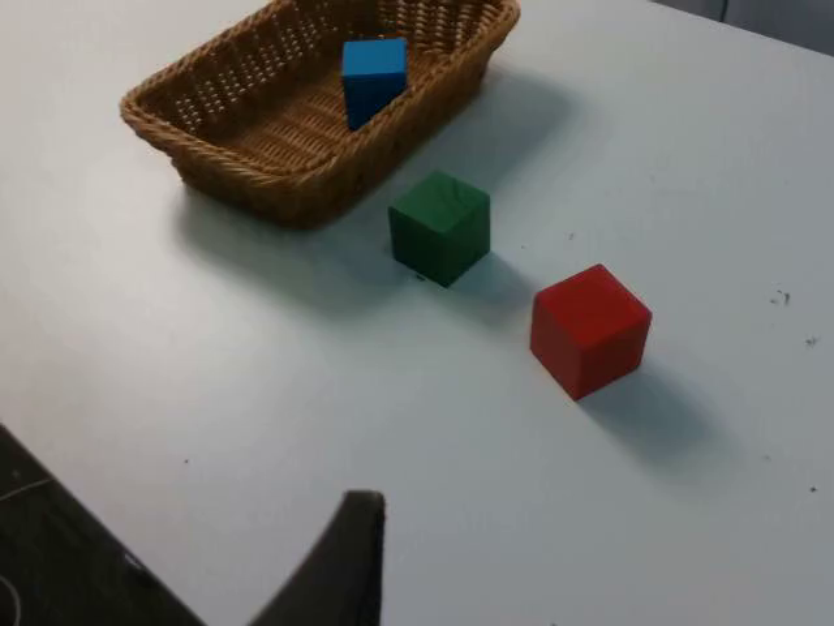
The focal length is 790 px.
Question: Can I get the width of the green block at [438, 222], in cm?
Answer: roughly 7.4cm

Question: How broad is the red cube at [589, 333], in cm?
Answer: roughly 7.2cm

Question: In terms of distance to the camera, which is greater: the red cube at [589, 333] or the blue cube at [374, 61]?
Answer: the blue cube

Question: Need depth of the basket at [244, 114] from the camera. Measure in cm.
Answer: roughly 67.1cm

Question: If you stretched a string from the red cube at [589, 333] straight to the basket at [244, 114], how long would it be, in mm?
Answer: roughly 381mm

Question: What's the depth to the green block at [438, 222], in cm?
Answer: roughly 51.0cm

